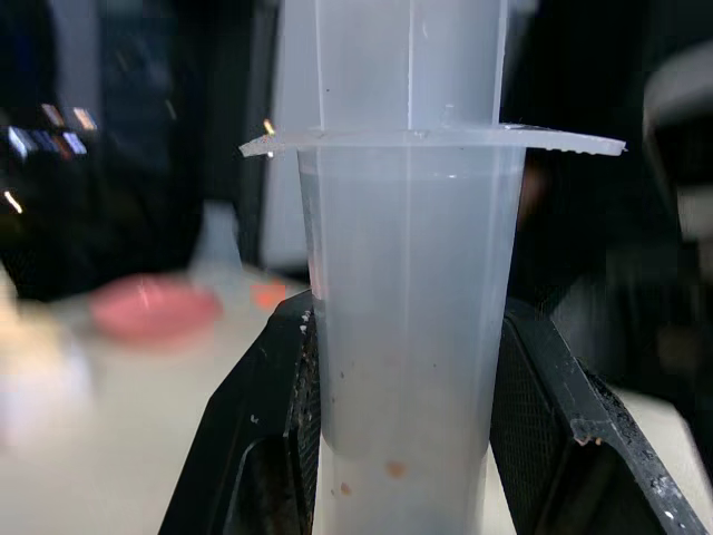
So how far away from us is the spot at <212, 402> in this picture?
About 2.5 inches.

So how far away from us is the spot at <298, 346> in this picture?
About 2.9 inches.

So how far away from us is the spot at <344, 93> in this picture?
About 2.7 inches.

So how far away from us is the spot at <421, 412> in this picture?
About 2.9 inches.

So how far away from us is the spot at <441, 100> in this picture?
About 2.6 inches.

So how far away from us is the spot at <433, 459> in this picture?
About 3.1 inches.

